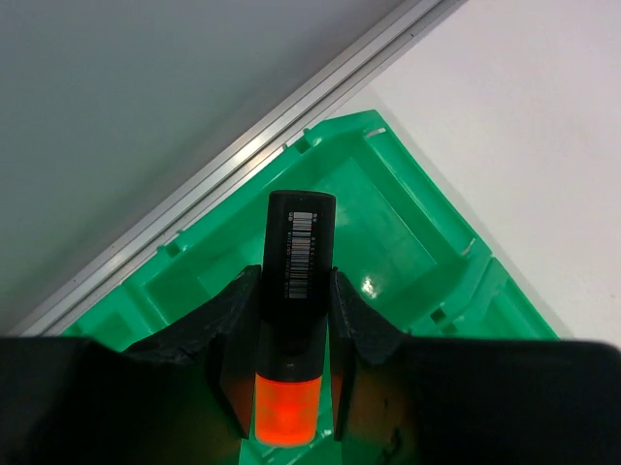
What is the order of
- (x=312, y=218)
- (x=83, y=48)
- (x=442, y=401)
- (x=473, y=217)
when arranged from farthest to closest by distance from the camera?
(x=473, y=217) > (x=83, y=48) > (x=312, y=218) > (x=442, y=401)

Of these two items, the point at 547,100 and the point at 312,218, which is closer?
the point at 312,218

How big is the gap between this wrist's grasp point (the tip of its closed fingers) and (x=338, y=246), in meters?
0.12

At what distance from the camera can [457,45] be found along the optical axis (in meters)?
0.28

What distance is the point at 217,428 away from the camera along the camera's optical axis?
7.4 cm

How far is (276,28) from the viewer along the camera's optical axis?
23.3 centimetres

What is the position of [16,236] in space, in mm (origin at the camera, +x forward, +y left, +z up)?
(225, 176, 0)

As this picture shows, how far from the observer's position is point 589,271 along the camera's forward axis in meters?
0.26

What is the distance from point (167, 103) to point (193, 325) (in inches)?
6.83

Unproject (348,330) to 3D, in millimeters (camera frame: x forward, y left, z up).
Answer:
(85, -9, -21)

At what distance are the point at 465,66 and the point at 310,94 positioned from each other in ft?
0.38

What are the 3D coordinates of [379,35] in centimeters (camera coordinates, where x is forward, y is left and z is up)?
(29.5, -5.4, 15.7)

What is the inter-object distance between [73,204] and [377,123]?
0.649ft

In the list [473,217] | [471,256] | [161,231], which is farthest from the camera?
[161,231]

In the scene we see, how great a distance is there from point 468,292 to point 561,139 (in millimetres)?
155

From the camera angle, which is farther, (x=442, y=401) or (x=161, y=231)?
(x=161, y=231)

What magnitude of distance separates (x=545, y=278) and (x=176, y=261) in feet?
0.80

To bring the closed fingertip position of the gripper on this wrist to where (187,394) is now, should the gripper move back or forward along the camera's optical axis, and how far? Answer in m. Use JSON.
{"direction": "back", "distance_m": 0.094}

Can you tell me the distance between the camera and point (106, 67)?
6.69 inches

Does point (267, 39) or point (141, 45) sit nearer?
point (141, 45)

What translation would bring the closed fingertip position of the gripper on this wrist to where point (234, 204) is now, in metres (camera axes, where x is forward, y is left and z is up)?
(0.053, 0.034, 0.033)

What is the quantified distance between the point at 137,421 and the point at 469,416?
0.04m

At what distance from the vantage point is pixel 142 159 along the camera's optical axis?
0.25 m

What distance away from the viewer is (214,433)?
72mm

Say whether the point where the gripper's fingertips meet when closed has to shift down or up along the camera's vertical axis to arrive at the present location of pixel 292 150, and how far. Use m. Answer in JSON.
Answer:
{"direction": "up", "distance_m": 0.062}

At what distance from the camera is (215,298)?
0.11 m

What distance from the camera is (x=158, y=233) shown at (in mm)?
308
